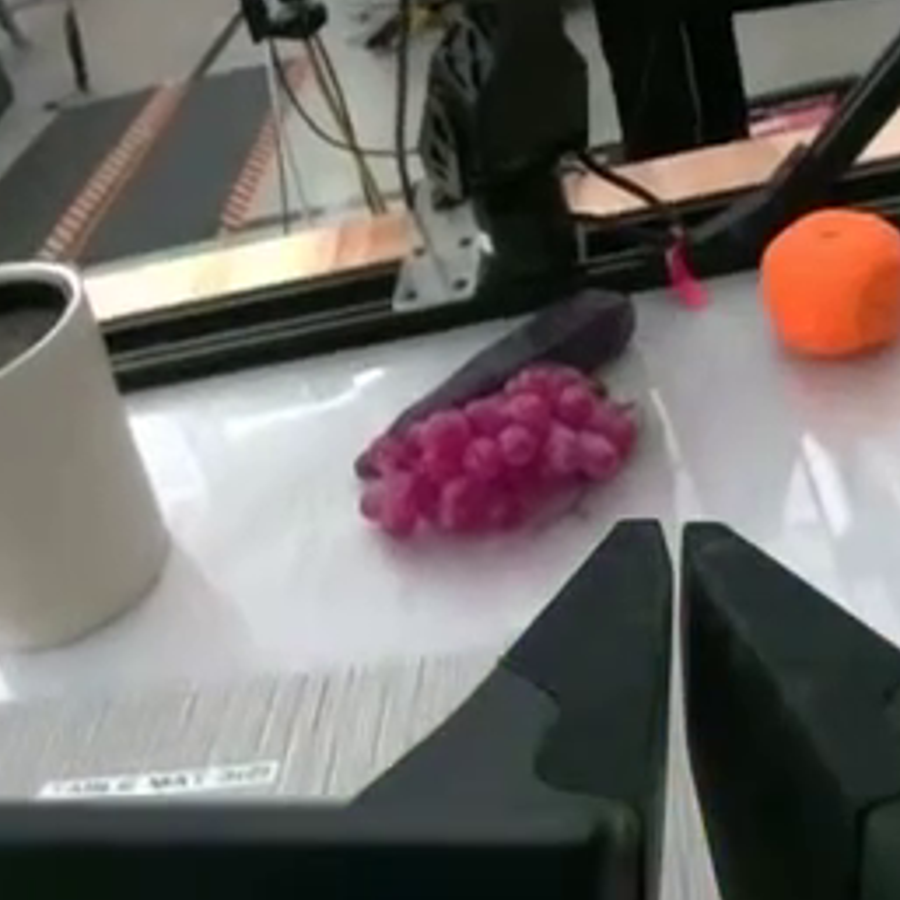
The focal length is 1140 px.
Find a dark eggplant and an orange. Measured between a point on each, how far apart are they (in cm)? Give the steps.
Dark eggplant: at (534, 351), depth ~ 54.9 cm
Orange: at (838, 285), depth ~ 52.5 cm
Gap across the image ~ 14.5 cm
Depth gap = 54.9 - 52.5 = 2.4 cm
Distance = sqrt(gap across the image**2 + depth gap**2) = sqrt(14.5**2 + 2.4**2) = 14.7 cm
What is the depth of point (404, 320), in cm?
65.3
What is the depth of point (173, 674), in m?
0.474
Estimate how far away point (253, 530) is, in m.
0.541
